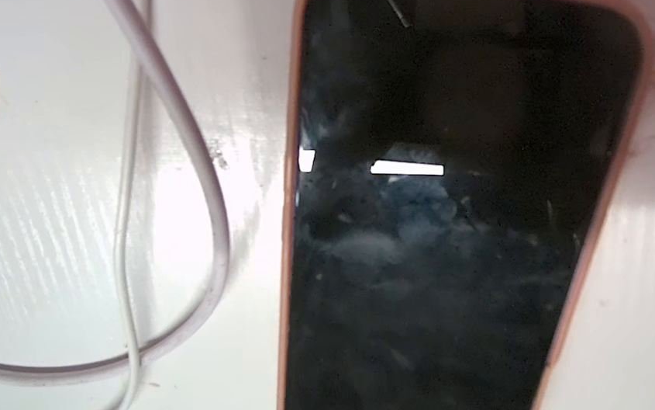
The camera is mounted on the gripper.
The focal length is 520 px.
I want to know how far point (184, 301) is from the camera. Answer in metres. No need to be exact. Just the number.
0.17
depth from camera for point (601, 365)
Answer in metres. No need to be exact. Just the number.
0.15
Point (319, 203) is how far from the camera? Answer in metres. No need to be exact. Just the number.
0.13
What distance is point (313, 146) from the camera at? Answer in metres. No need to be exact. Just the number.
0.12
